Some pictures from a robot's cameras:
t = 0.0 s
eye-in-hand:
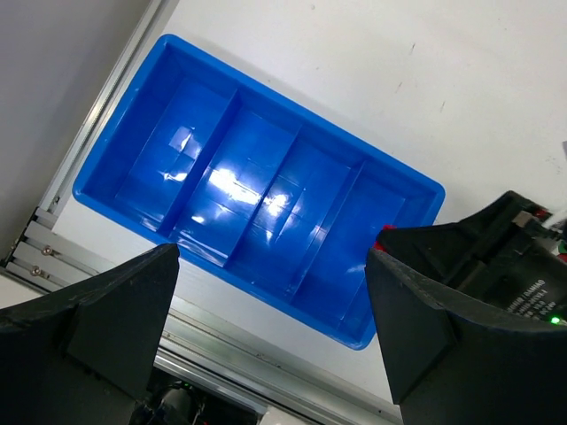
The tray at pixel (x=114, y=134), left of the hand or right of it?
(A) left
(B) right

A

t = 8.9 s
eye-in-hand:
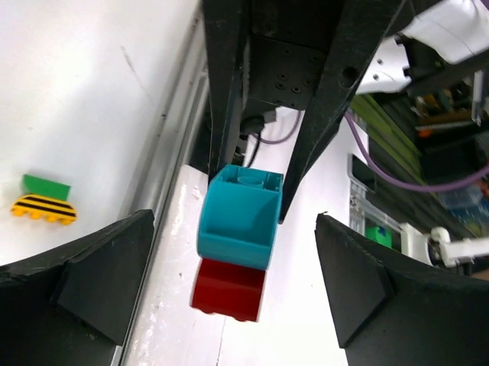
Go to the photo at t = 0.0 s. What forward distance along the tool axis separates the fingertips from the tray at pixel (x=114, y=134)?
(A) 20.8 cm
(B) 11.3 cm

A

